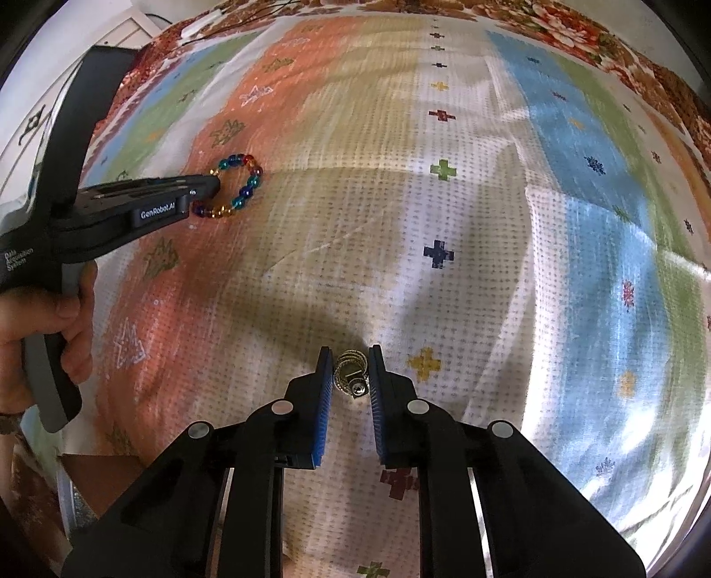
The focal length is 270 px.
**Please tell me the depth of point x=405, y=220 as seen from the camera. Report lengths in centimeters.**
Around 14.5 centimeters.

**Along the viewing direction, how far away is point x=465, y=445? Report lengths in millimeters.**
Around 62 millimeters.

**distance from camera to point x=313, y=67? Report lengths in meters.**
Approximately 0.225 meters.

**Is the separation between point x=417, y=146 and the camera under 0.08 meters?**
No.

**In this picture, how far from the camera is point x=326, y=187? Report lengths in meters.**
I'd estimate 0.160 meters.

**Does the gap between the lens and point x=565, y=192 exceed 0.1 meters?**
Yes.

